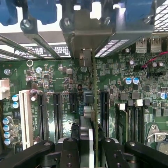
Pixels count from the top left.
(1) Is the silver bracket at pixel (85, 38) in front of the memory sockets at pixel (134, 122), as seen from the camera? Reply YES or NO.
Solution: YES
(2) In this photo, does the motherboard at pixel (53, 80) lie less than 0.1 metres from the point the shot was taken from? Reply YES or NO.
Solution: NO
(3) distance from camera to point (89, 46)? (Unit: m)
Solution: 0.108
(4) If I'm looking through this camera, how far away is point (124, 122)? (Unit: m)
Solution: 0.167
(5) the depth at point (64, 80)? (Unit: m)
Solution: 0.180
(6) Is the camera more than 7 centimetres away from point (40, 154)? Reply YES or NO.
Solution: YES
